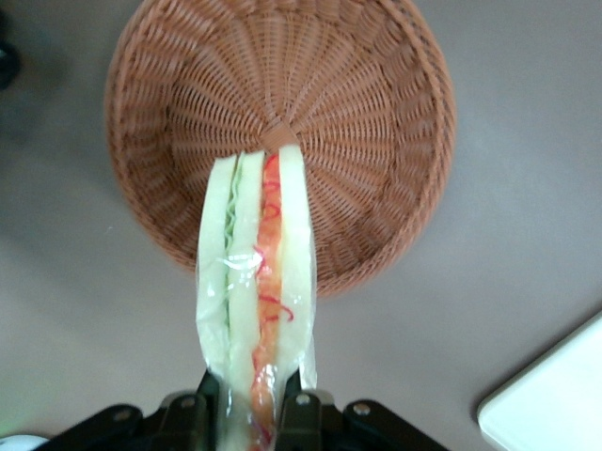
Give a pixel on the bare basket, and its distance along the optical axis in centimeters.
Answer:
(376, 141), 33.4 centimeters

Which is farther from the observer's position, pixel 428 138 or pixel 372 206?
pixel 372 206

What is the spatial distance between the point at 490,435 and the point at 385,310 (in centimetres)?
21.7

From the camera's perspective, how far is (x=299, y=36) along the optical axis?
12.31 inches

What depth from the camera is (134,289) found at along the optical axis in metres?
0.418

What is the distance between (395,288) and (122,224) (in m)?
0.304

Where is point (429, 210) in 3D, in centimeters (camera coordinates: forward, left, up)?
(30.8, -10.6, 1.6)

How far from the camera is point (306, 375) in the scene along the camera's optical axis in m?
0.138

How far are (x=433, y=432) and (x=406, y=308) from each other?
0.183 m

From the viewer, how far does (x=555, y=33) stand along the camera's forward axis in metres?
0.314

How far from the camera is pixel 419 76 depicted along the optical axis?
0.935 ft

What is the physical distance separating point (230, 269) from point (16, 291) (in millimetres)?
431

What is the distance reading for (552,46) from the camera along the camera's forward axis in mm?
317

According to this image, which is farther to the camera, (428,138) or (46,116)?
(46,116)

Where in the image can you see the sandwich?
(256,292)

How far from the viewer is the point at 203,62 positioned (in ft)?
1.066

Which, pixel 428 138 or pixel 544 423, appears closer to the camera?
pixel 428 138

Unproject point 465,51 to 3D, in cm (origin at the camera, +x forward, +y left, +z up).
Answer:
(32.2, -14.3, 15.9)

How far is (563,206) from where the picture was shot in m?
0.359
